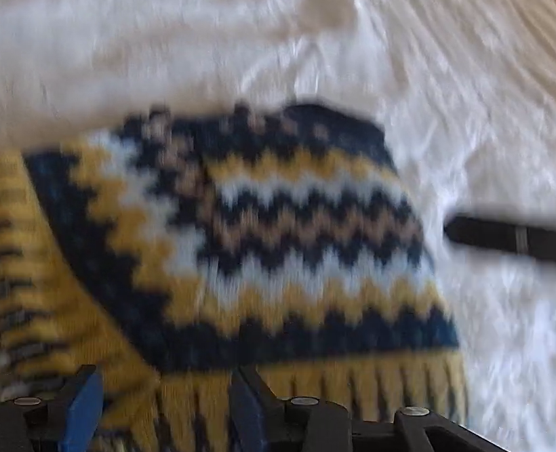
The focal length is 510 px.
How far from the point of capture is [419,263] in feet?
0.764

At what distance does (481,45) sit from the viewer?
61.6cm

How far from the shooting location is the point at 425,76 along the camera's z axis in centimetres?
45.7

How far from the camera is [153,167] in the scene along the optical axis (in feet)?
0.686

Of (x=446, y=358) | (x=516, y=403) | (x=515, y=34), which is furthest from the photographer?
(x=515, y=34)

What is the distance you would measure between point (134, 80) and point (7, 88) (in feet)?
0.246

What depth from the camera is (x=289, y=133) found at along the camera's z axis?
248mm

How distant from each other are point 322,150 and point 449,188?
170 millimetres

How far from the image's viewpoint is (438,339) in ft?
0.715

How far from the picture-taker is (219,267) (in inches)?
7.66

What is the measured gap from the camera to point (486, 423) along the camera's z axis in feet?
0.875

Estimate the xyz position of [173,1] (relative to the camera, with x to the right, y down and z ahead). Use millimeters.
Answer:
(-71, -170, 347)

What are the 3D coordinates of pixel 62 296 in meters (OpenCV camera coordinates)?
(-0.077, 0.025, 0.169)

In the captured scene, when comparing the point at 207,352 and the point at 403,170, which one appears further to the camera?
the point at 403,170

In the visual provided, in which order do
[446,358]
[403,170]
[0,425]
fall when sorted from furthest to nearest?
[403,170], [446,358], [0,425]

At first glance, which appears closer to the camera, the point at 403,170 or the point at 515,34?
the point at 403,170

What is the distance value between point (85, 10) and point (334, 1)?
256 millimetres

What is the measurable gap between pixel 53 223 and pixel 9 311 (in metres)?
0.039

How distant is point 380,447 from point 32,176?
0.551 ft

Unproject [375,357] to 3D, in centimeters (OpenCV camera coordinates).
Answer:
(4.2, 5.3, 20.3)

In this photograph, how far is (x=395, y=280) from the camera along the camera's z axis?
0.731 feet

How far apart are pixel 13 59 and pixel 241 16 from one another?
18.9 centimetres

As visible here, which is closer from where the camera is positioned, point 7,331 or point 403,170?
point 7,331
